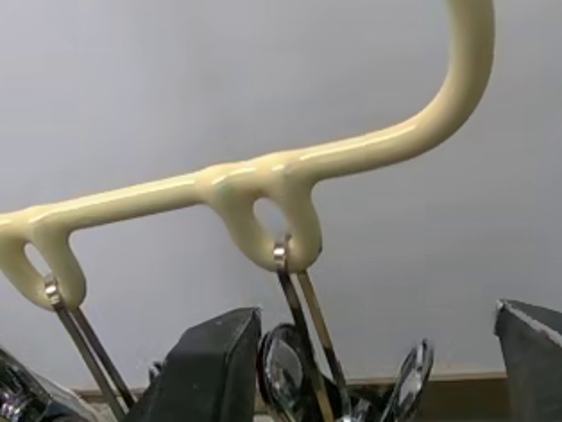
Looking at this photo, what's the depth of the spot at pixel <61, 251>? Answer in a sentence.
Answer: From where the picture was taken, the spot at pixel <61, 251> is about 15.1 cm away.
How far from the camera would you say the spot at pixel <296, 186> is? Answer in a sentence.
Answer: The z-distance from the camera to the spot at pixel <296, 186> is 12.9 cm.
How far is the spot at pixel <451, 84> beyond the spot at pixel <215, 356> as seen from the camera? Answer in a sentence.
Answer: The distance from the camera to the spot at pixel <451, 84> exceeds that to the spot at pixel <215, 356> by 3.3 cm.
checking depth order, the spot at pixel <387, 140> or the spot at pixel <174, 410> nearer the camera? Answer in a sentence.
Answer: Between the spot at pixel <387, 140> and the spot at pixel <174, 410>, the one that comes first in depth is the spot at pixel <174, 410>.
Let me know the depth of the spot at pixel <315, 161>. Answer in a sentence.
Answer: The distance between the camera and the spot at pixel <315, 161> comes out to 12.7 cm.
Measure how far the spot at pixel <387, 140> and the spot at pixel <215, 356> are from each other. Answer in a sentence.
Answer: The vector from the spot at pixel <387, 140> to the spot at pixel <215, 356> has a length of 6.0 cm.
